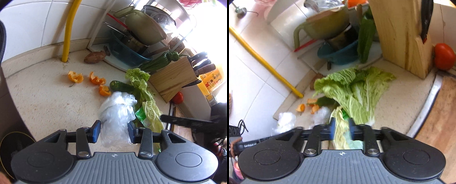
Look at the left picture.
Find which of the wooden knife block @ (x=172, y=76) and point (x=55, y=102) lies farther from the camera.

The more distant is the wooden knife block @ (x=172, y=76).

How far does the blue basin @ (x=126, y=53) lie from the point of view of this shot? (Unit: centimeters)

38.3cm from the camera.

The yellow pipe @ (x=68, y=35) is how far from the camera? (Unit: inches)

8.9in or so.

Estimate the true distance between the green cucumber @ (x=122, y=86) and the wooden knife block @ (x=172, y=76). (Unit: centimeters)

I'd say 26.0cm.

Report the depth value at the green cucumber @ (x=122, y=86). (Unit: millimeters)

Depth: 304mm.

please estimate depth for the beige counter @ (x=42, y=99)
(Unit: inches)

I'd say 7.6in.

